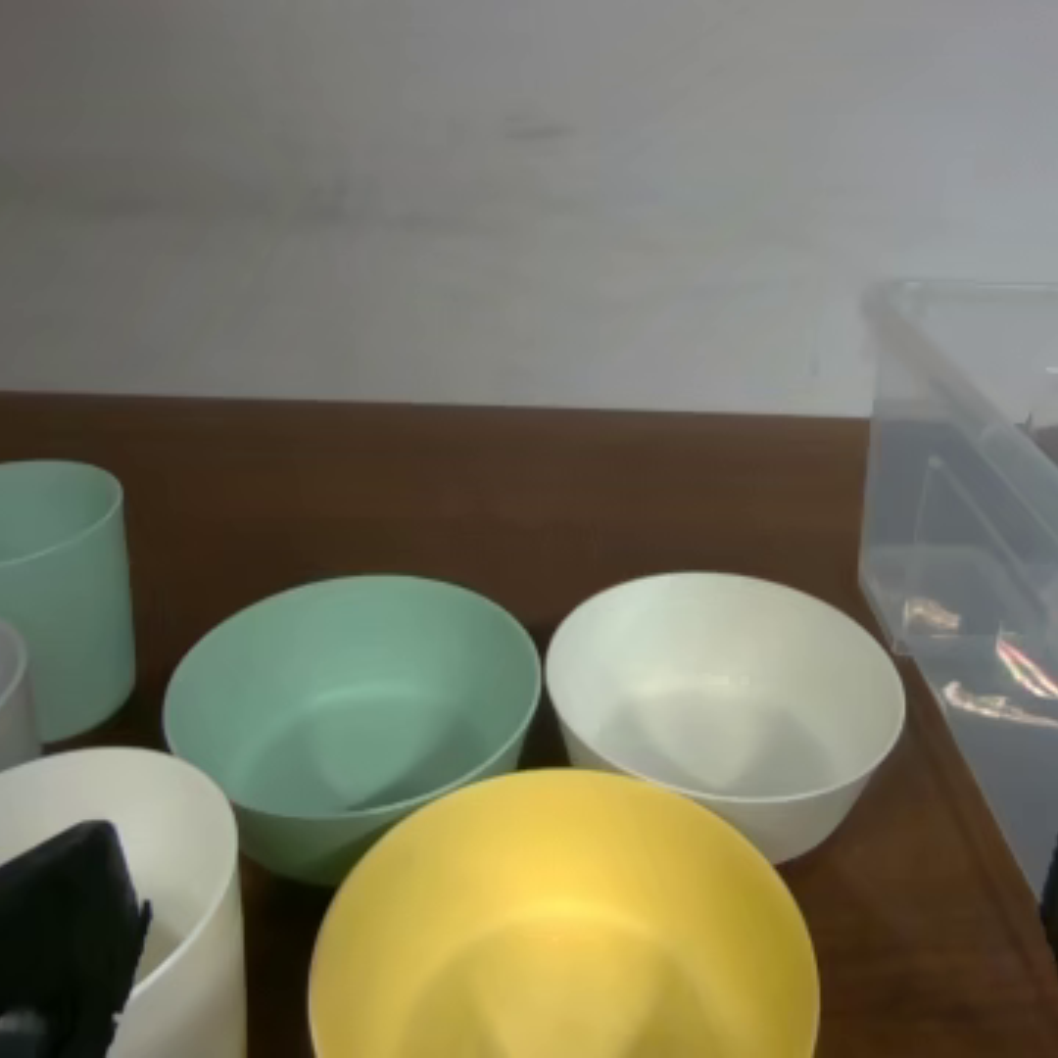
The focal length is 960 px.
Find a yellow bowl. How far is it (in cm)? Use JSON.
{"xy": [562, 924], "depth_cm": 28.3}
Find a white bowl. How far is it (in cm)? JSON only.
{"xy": [727, 695], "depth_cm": 37.8}
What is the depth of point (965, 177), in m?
0.554
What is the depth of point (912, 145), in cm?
54.5
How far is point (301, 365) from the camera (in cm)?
61.3
